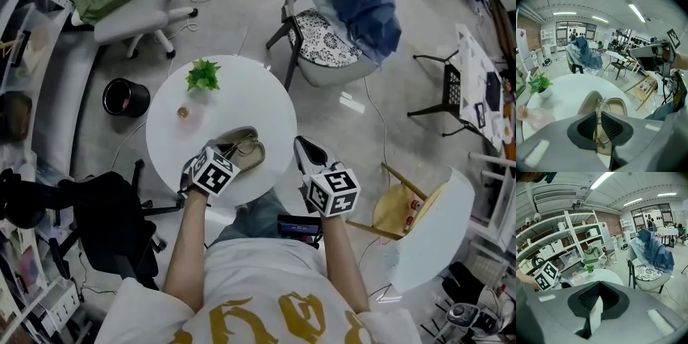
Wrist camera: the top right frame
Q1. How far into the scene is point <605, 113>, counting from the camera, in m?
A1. 0.094

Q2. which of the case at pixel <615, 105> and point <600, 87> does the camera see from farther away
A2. point <600, 87>

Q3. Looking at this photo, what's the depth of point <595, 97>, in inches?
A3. 5.8

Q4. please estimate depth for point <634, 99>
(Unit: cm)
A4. 120.4

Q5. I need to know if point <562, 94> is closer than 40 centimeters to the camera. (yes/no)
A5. yes

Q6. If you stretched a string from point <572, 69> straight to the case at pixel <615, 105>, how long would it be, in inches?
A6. 21.1

